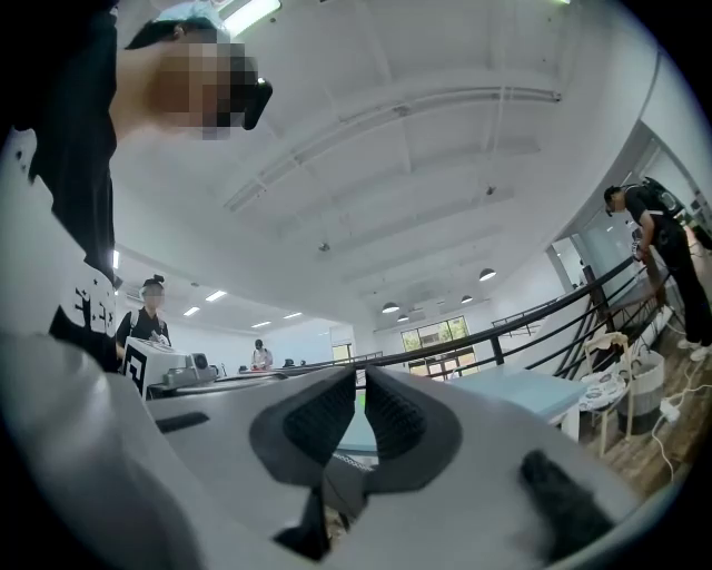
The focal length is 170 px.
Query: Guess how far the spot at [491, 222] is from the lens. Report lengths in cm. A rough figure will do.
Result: 421 cm
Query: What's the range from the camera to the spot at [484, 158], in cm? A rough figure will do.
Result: 225 cm
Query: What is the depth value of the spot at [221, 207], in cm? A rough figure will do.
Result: 229 cm
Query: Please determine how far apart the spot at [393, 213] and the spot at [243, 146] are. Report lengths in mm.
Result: 3128 mm
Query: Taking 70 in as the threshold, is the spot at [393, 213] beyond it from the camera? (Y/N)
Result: Y
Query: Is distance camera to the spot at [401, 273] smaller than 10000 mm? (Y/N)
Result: Y
